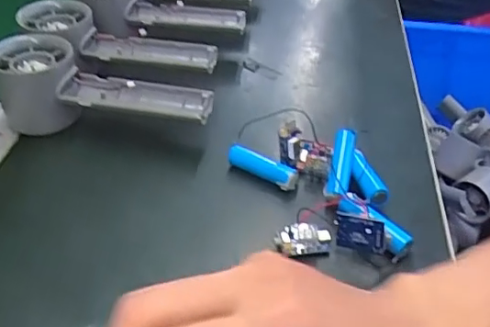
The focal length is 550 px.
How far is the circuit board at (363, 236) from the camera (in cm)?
32.2
